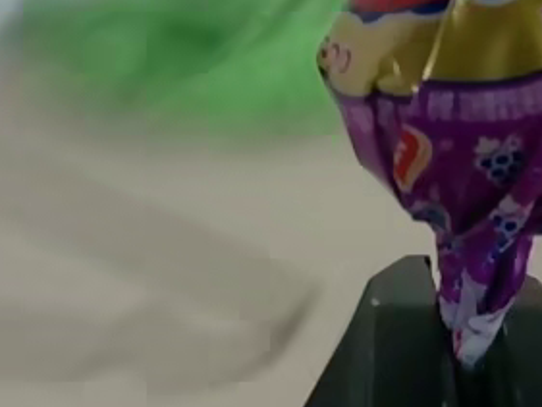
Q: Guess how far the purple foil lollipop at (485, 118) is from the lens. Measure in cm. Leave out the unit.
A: 6.4
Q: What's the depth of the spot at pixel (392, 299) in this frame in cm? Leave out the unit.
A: 7.6
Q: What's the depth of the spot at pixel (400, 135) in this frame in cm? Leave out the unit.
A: 6.8
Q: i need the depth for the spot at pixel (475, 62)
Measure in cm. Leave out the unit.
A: 6.5
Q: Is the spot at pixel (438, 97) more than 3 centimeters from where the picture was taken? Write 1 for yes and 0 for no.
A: 1
